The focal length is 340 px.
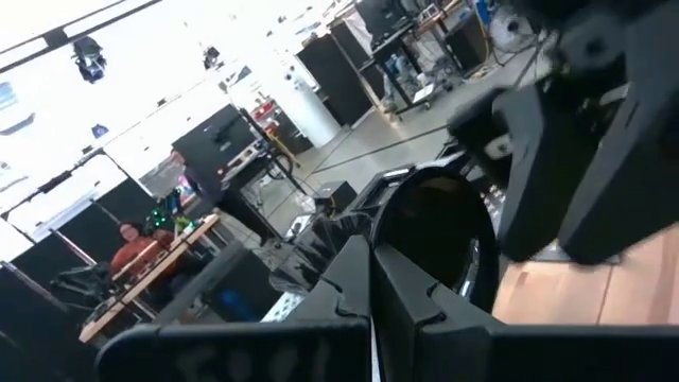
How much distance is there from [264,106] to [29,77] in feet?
8.49

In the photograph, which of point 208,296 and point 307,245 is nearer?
point 307,245

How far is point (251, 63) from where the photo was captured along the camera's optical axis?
4.94 metres

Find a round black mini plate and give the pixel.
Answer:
(440, 229)

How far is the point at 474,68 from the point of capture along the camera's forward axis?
413.5cm

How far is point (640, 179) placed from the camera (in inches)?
3.58

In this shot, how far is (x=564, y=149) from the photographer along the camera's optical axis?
13.3cm

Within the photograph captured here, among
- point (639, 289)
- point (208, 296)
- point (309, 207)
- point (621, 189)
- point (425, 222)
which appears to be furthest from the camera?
point (309, 207)

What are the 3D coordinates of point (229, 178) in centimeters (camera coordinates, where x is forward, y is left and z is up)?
(317.9, 104.5, 14.2)

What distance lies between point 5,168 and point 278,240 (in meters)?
2.67

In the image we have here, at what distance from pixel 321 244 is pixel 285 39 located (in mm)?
5356

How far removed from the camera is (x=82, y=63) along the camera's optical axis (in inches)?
144.42

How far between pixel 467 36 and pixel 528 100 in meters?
4.47

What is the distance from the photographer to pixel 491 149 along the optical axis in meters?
0.19

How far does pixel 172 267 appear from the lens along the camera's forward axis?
2.93m

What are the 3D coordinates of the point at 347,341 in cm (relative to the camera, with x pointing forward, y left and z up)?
(3.6, -0.1, -1.5)

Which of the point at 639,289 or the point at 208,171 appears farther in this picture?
the point at 208,171

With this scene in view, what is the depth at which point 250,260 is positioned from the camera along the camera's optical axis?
272.0cm
